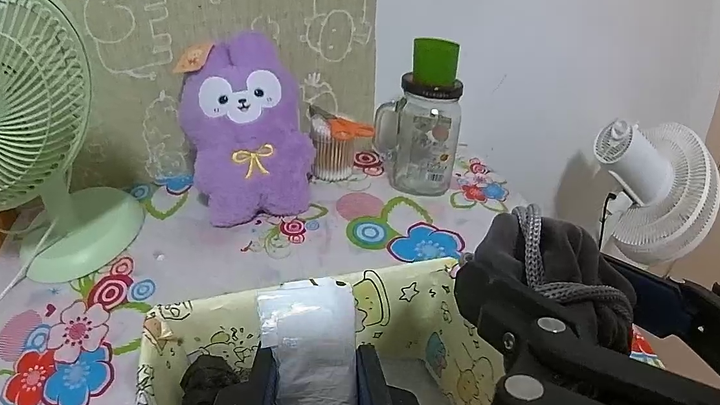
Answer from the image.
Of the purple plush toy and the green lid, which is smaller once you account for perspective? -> green lid
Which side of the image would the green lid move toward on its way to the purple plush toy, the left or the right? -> left
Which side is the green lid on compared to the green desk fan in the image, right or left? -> right
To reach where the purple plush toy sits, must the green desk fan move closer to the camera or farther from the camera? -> farther
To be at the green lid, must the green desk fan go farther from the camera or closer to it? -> farther
